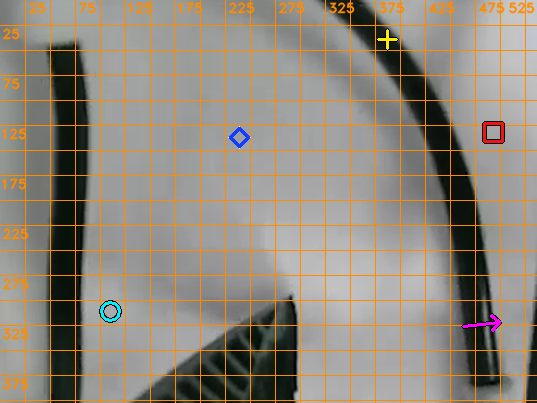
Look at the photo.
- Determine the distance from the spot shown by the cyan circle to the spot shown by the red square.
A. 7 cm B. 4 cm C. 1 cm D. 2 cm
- A.
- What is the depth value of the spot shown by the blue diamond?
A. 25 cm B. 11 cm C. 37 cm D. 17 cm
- B.
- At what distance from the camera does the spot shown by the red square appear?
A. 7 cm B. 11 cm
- B.
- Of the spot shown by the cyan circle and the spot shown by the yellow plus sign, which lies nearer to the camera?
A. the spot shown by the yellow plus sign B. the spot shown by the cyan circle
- A.
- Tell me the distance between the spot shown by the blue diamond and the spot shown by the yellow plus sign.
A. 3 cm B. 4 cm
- A.
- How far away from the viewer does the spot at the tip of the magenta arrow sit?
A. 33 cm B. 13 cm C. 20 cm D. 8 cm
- B.
